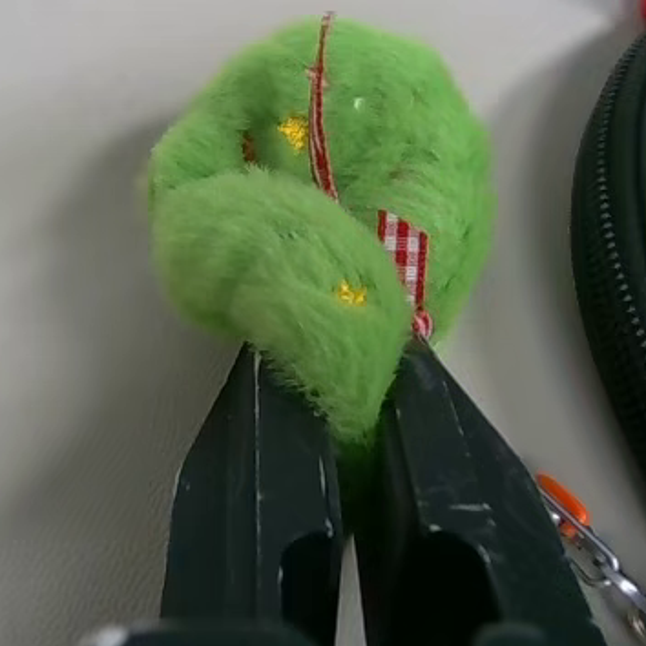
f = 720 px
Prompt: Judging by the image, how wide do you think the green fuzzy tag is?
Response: 5.0cm.

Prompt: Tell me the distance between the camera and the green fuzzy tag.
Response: 8.3cm.

